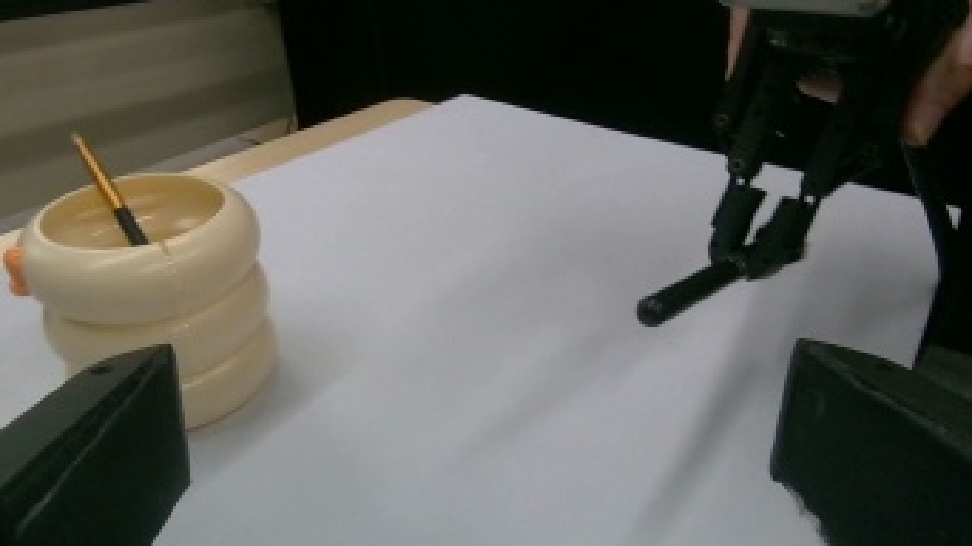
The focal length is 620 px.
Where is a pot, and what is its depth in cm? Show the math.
Pixel: (149, 294)
Edge pixels: (48, 321), (266, 285)
Size in the image = sqrt((266 - 48)^2 + (321 - 285)^2) = 221 px
True size: about 9.5 cm
Distance = focal length * true size / size in the image = 620 * 9.5 / 221 = 26.7 cm
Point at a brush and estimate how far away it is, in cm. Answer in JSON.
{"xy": [106, 189], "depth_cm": 29.2}
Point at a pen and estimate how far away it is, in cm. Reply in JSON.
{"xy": [686, 294], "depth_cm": 24.0}
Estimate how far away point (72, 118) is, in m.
1.456
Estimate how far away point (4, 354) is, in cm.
34.8
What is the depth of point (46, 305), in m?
0.254
